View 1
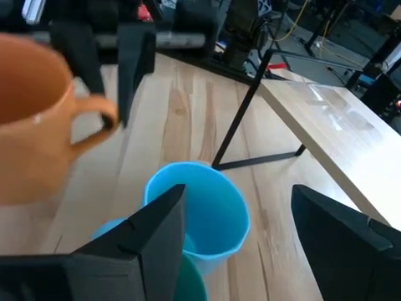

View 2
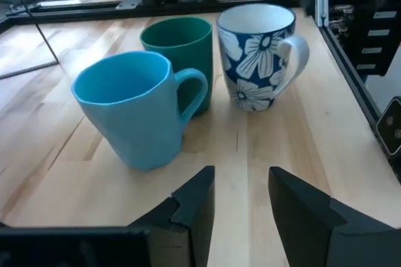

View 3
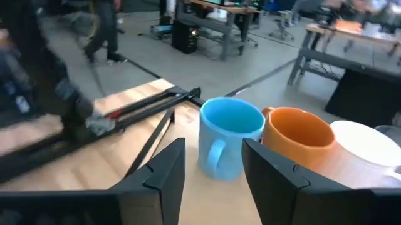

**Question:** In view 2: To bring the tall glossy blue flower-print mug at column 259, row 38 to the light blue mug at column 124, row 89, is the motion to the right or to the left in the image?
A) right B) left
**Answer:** B

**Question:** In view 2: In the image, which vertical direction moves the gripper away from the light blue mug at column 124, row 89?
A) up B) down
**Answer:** B

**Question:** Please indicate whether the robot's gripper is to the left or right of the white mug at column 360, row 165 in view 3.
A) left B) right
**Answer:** A

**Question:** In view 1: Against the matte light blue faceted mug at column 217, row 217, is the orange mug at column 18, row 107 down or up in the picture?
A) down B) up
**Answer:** B

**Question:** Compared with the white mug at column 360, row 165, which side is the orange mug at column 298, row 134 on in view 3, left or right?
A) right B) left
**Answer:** B

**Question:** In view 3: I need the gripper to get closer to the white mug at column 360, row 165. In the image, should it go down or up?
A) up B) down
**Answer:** B

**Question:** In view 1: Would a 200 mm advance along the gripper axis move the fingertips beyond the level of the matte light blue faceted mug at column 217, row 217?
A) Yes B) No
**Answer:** A

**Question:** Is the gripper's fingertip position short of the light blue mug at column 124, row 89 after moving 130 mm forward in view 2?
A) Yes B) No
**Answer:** A

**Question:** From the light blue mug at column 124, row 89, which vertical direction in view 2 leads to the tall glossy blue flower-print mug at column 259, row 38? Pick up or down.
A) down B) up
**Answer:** B

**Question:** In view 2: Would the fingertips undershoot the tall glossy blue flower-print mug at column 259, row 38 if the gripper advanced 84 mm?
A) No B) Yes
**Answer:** B

